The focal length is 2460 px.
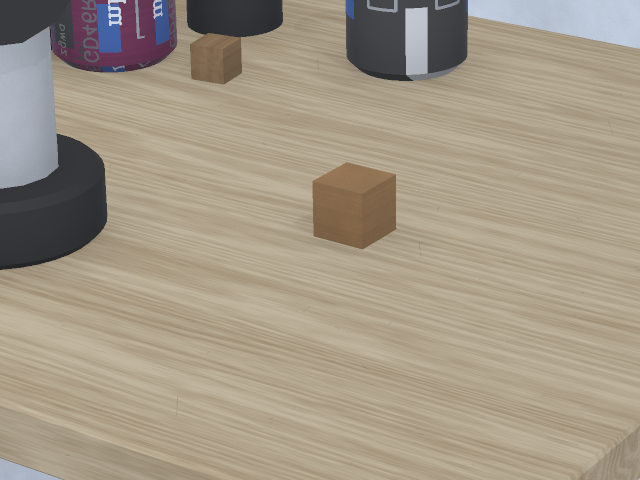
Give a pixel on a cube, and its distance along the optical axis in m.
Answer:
(216,58), 1.428 m

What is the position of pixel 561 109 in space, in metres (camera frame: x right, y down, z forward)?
(0.136, -0.074, 1.386)

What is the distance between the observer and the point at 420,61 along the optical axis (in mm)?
1422

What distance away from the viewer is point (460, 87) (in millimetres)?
1421

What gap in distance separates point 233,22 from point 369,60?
0.377 ft

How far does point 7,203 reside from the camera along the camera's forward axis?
1185mm

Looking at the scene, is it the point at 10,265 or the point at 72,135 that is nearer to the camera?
the point at 10,265

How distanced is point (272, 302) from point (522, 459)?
0.619ft

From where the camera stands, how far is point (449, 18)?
142.0 cm

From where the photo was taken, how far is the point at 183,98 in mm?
1413

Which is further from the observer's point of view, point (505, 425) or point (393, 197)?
point (393, 197)

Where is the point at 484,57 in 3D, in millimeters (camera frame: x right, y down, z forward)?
(98, -109, 1468)

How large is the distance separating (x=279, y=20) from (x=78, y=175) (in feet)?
1.116

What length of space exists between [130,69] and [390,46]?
0.517ft

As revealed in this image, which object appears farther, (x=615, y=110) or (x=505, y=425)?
(x=615, y=110)

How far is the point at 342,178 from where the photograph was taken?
1219 millimetres

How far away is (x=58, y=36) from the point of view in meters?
1.457

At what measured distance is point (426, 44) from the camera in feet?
4.655
